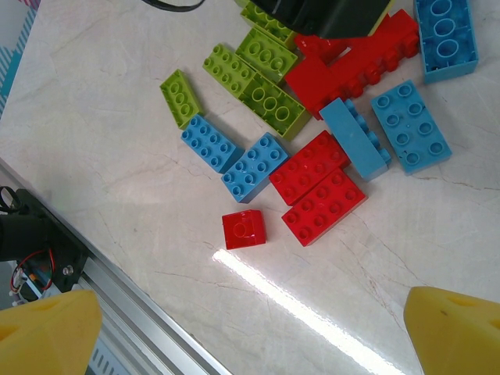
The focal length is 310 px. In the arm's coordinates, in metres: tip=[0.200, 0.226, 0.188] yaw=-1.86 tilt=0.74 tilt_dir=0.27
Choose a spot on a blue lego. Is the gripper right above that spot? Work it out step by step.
Blue lego: pixel (450, 56)
Going straight down, the gripper lands at: (346, 259)
Offset right in the image ≈ 0.082 m
Offset up in the image ≈ 0.140 m
Image right, in the arm's axes = (cos(yaw), sin(yaw)) = (cos(-1.86), sin(-1.86)) = (-0.285, -0.958)
Image up, in the arm's axes = (-sin(yaw), cos(yaw)) = (0.958, -0.285)
Move = offset right × image right + offset up × image up = 0.082 × (-0.285, -0.958) + 0.140 × (0.958, -0.285) = (0.111, -0.118) m
Target = tip + move = (0.200, 0.226) + (0.111, -0.118) = (0.311, 0.108) m
Length of the move = √(0.111² + (-0.118)²) = 0.162 m
Lined up (within 0.02 m)? 0.162 ≥ 0.02, so no
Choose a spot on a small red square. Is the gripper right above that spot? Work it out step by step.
Small red square: pixel (244, 226)
Going straight down, the gripper lands at: (346, 259)
Offset right in the image ≈ -0.084 m
Offset up in the image ≈ 0.028 m
Image right, in the arm's axes = (cos(yaw), sin(yaw)) = (cos(-1.86), sin(-1.86)) = (-0.285, -0.958)
Image up, in the arm's axes = (-sin(yaw), cos(yaw)) = (0.958, -0.285)
Move = offset right × image right + offset up × image up = -0.084 × (-0.285, -0.958) + 0.028 × (0.958, -0.285) = (0.051, 0.072) m
Target = tip + move = (0.200, 0.226) + (0.051, 0.072) = (0.251, 0.298) m
Length of the move = √(0.051² + 0.072²) = 0.088 m
Lined up (within 0.02 m)? 0.088 ≥ 0.02, so no
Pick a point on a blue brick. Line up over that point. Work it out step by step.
Blue brick: pixel (247, 177)
Going straight down, the gripper lands at: (346, 259)
Offset right in the image ≈ -0.080 m
Offset up in the image ≈ 0.073 m
Image right, in the arm's axes = (cos(yaw), sin(yaw)) = (cos(-1.86), sin(-1.86)) = (-0.285, -0.958)
Image up, in the arm's axes = (-sin(yaw), cos(yaw)) = (0.958, -0.285)
Move = offset right × image right + offset up × image up = -0.080 × (-0.285, -0.958) + 0.073 × (0.958, -0.285) = (0.093, 0.056) m
Target = tip + move = (0.200, 0.226) + (0.093, 0.056) = (0.293, 0.282) m
Length of the move = √(0.093² + 0.056²) = 0.109 m
Lined up before the move (within 0.02 m)? 0.109 ≥ 0.02, so no
